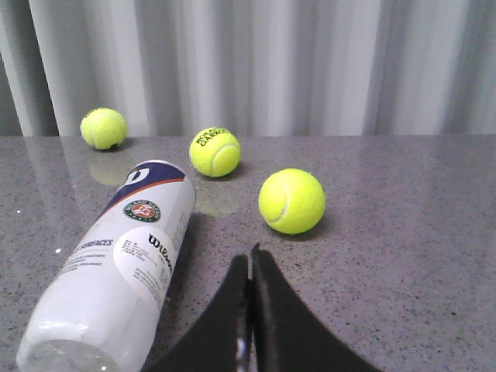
the tennis ball seen at [291, 199] camera distance (millimeters): 346
width of the tennis ball seen at [291, 199] (millimeters): 63
